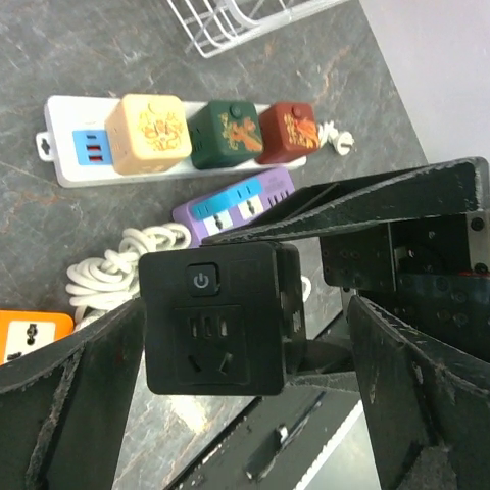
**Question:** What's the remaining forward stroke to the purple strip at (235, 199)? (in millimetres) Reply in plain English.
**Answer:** The axial distance from the jaws to the purple strip at (235, 199) is 192 millimetres.

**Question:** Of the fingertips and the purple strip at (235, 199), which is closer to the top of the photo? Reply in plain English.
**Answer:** The purple strip at (235, 199) is closer to the top edge than the fingertips.

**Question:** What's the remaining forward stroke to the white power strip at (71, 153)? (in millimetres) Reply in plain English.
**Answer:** The axial distance from the jaws to the white power strip at (71, 153) is 210 millimetres.

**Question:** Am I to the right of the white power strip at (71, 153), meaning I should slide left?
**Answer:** Yes

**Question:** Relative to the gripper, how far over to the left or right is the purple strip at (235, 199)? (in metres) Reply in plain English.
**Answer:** Compared with the fingertips, the purple strip at (235, 199) sits off to the side by 0.012 metres left.

